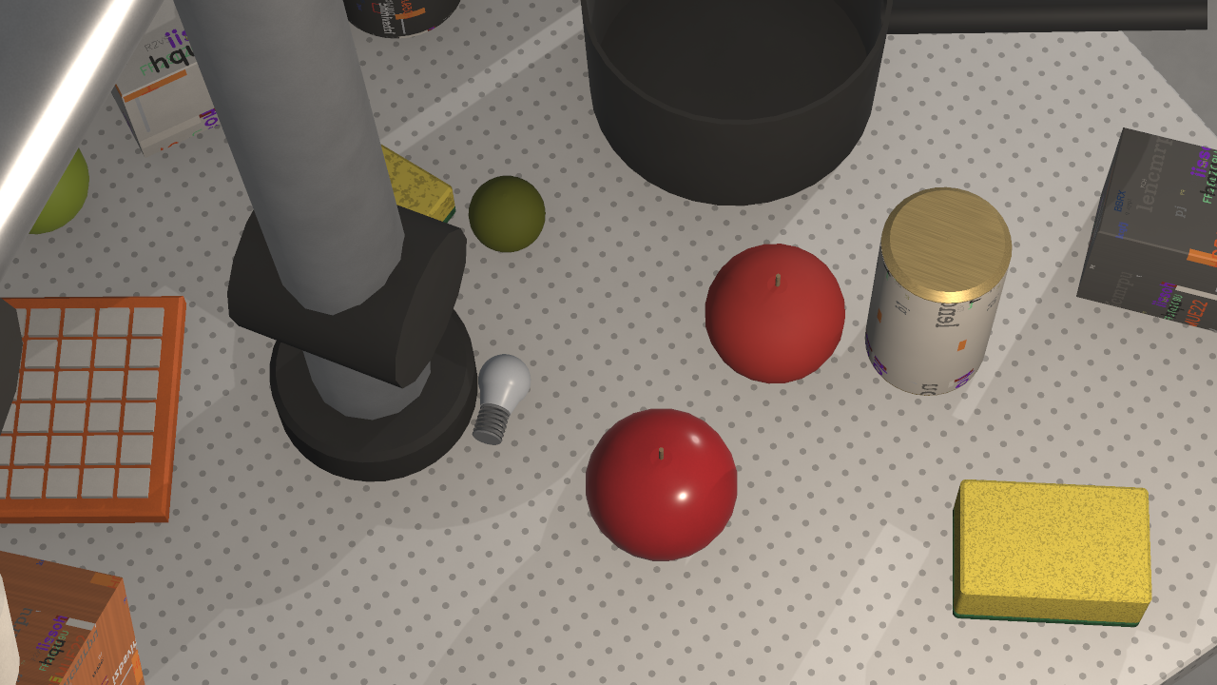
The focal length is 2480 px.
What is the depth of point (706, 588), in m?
1.305
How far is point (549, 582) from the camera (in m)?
1.308
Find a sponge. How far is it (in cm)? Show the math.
Pixel: (1051, 553)
Opposite edges: (953, 548), (1149, 558)
Size in pixels = √((1149 − 953)² + (558 − 548)²) = 196 px
Physical size ≈ 10.0 cm
Distance = focal length × physical size ÷ size in pixels = 2480 × 10.0 ÷ 196 = 126.5 cm
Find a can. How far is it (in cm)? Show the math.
Pixel: (936, 289)
Opposite edges: (875, 274), (996, 307)
Size in pixels = √((996 − 875)² + (307 − 274)²) = 125 px
Physical size ≈ 6.4 cm
Distance = focal length × physical size ÷ size in pixels = 2480 × 6.4 ÷ 125 = 127.0 cm
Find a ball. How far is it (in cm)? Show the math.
Pixel: (507, 214)
Opposite edges: (469, 214), (545, 214)
Size in pixels = 545 − 469 = 76 px
Physical size ≈ 4.2 cm
Distance = focal length × physical size ÷ size in pixels = 2480 × 4.2 ÷ 76 = 137.1 cm
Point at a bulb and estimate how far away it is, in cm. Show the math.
Pixel: (499, 396)
Opposite edges: (498, 443), (506, 354)
Size in pixels = √((506 − 498)² + (443 − 354)²) = 89 px
Physical size ≈ 4.8 cm
Distance = focal length × physical size ÷ size in pixels = 2480 × 4.8 ÷ 89 = 133.8 cm
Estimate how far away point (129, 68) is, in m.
1.368
